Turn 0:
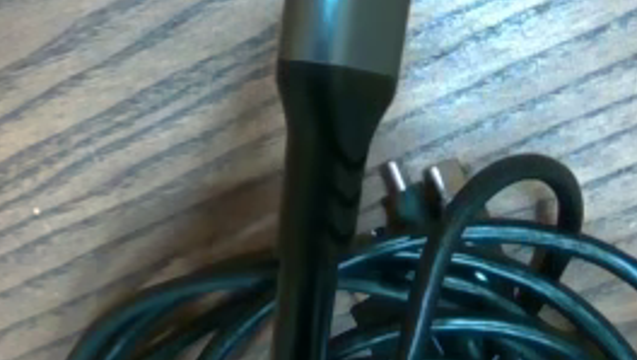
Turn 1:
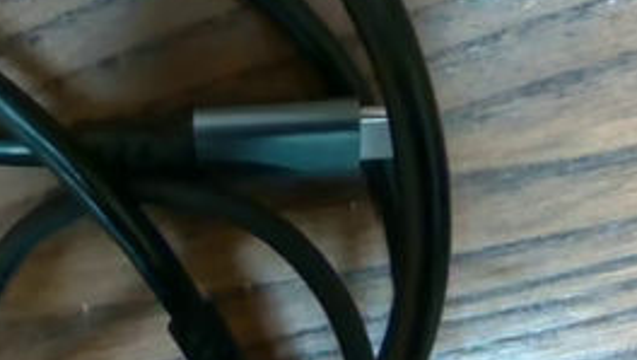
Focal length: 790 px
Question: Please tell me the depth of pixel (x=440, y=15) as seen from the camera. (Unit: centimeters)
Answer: Maybe 10.4 cm.

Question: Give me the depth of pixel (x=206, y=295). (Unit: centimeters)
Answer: The depth is 11.2 cm.

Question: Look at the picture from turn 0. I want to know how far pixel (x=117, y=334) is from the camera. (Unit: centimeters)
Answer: 16.9 cm or so.

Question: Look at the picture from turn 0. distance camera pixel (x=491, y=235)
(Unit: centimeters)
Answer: It's roughly 15.6 cm from the lens.

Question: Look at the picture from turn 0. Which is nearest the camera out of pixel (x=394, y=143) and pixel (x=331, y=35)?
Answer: It looks like pixel (x=331, y=35) is nearer.

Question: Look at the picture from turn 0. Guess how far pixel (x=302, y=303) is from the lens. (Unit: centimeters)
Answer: 8.1 cm, roughly.

